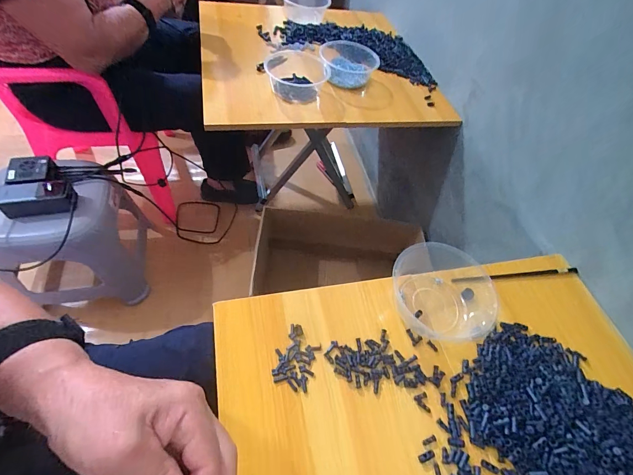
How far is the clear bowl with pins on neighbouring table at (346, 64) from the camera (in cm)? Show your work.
Edge pixels: (320, 57), (379, 58)
Real span ≈ 15.4 cm
Span in the image = √((379 - 320)² + (58 - 57)²) = 59 px
Focal length ≈ 330 px
Depth = focal length · real span / span in the image = 330 · 15.4 / 59 = 86.1 cm
